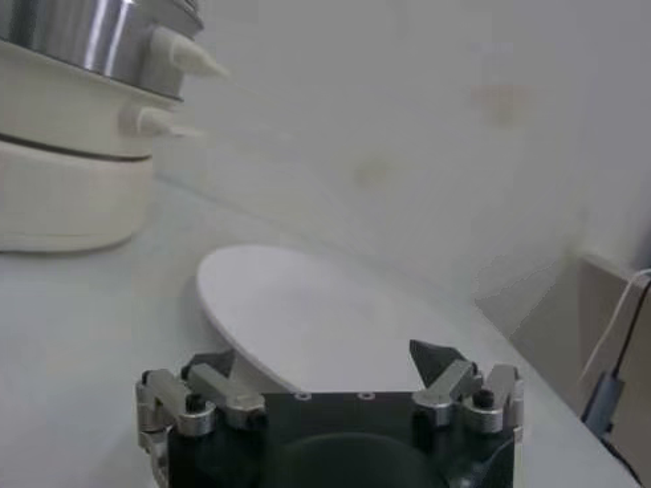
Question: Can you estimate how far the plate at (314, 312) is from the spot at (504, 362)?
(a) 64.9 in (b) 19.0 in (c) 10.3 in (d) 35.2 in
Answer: (c) 10.3 in

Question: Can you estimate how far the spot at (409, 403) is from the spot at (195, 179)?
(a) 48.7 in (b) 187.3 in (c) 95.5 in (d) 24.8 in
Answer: (d) 24.8 in

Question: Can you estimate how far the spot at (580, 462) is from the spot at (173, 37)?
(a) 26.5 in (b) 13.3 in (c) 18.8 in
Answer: (c) 18.8 in

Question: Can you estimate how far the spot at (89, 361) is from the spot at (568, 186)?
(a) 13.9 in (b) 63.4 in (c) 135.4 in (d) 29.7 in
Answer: (d) 29.7 in

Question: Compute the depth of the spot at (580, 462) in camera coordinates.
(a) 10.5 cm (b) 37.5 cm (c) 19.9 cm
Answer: (b) 37.5 cm

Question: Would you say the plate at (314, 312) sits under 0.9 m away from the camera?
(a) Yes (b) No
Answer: (a) Yes

